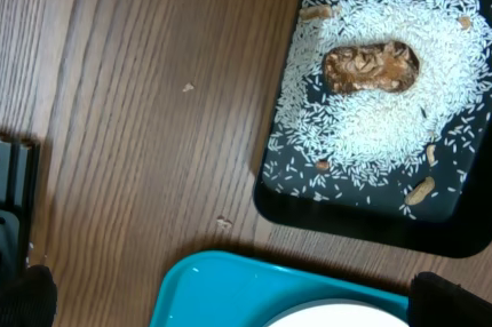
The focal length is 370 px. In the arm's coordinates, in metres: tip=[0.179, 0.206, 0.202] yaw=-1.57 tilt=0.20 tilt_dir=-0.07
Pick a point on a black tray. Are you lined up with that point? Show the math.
Black tray: at (452, 232)
Where the gripper would land: (228, 129)
Gap right in the picture ≈ 0.188 m
Gap up in the picture ≈ -0.082 m
Picture right, in the arm's axes = (cos(yaw), sin(yaw)) = (cos(-1.57), sin(-1.57)) = (0.001, -1.000)
Picture up, in the arm's axes = (-sin(yaw), cos(yaw)) = (1.000, 0.001)
Move = gap right · picture right + gap up · picture up = 0.188 · (0.001, -1.000) + (-0.082) · (1.000, 0.001) = (-0.082, -0.188) m
New position = tip + move = (0.179, 0.206) + (-0.082, -0.188) = (0.097, 0.018) m
Length of the move = √((-0.082)² + (-0.188)²) = 0.205 m
Lined up (within 0.02 m)? 0.205 ≥ 0.02, so no
